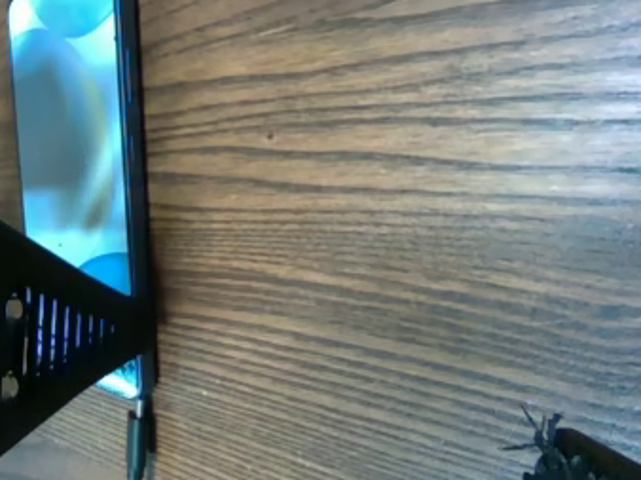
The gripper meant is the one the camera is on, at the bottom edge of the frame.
(1) In the end effector frame, what up/down move lines me up with the phone?
Solution: Up by 49 millimetres
